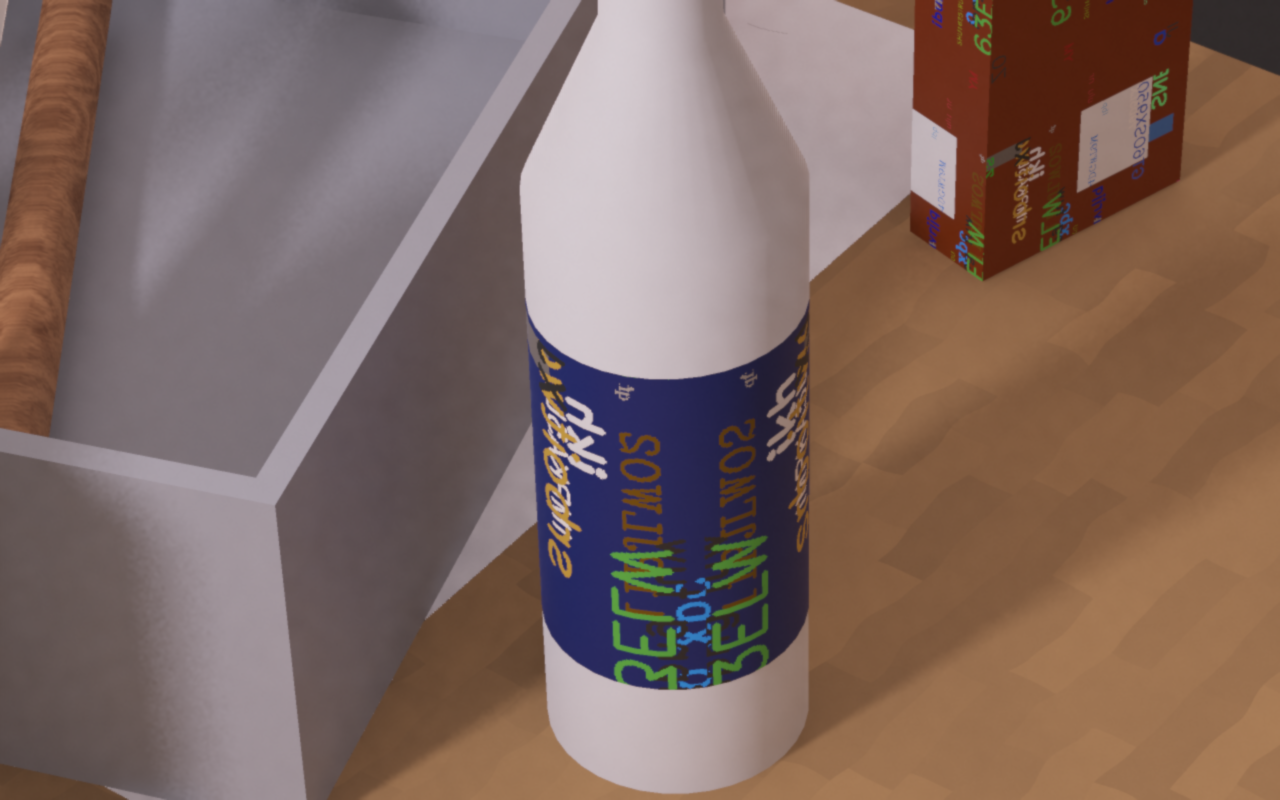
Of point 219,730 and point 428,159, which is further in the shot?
point 428,159

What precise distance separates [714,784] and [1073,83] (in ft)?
0.96

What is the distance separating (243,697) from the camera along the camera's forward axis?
110.1cm

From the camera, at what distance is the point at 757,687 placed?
1119mm

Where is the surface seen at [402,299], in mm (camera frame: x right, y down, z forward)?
(-67, -28, 1122)

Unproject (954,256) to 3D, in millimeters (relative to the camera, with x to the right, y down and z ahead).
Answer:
(104, -47, 1325)

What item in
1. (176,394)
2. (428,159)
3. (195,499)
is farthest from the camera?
(428,159)

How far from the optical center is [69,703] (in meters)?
1.13

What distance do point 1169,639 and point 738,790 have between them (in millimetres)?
142

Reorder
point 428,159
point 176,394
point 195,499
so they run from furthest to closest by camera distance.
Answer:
point 428,159, point 176,394, point 195,499

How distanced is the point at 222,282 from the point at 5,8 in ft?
0.41

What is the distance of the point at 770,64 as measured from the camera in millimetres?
1421

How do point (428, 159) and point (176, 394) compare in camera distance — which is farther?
point (428, 159)

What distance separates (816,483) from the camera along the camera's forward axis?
124.0 centimetres

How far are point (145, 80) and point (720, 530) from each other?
421 mm

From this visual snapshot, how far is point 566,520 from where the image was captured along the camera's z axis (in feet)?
3.57

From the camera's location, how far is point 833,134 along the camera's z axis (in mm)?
1386

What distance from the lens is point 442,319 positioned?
1.16m

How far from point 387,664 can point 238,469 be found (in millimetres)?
110

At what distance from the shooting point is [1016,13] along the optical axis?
125.9 centimetres

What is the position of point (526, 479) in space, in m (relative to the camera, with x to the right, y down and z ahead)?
(-0.035, 0.025, 1.245)

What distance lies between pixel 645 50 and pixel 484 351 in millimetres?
219

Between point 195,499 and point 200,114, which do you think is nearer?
point 195,499
